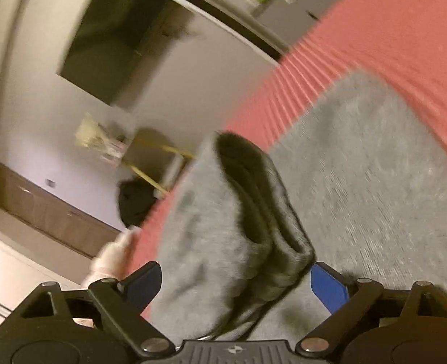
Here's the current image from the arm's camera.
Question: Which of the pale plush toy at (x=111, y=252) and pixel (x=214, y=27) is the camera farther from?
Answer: Probably pixel (x=214, y=27).

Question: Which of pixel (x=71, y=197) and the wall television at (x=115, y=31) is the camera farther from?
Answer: Probably pixel (x=71, y=197).

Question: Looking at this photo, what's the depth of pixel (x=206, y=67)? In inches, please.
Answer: About 70.3 in from the camera.

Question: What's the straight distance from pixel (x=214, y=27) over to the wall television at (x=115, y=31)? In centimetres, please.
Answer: It comes to 66.8 cm.

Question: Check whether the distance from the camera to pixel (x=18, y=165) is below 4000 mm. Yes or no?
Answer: yes

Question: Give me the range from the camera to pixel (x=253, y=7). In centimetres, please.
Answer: Depth: 137.7 cm.

